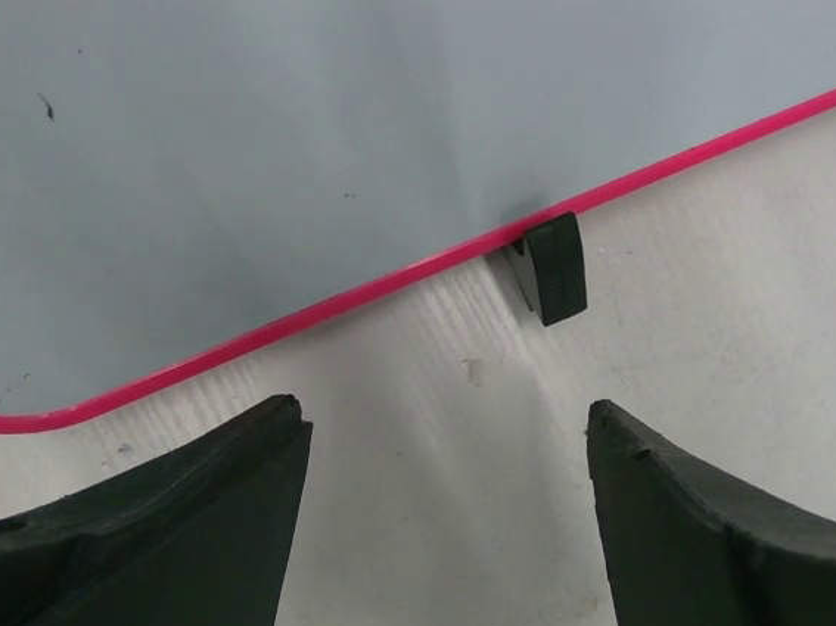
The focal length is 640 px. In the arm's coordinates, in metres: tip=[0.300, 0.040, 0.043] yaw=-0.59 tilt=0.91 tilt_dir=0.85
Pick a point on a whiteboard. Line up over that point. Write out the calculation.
Whiteboard: at (161, 152)
Where the gripper would land: (428, 397)
Offset right in the image ≈ -0.055 m
Offset up in the image ≈ 0.050 m
Image right, in the arm's axes = (cos(yaw), sin(yaw)) = (cos(-0.59), sin(-0.59)) = (0.831, -0.556)
Image up, in the arm's axes = (-sin(yaw), cos(yaw)) = (0.556, 0.831)
Move = offset right × image right + offset up × image up = -0.055 × (0.831, -0.556) + 0.050 × (0.556, 0.831) = (-0.018, 0.072) m
Goal = tip + move = (0.300, 0.040) + (-0.018, 0.072) = (0.282, 0.112) m
Length of the move = √((-0.018)² + 0.072²) = 0.074 m
Lined up to begin with (within 0.02 m)? 0.074 ≥ 0.02, so no
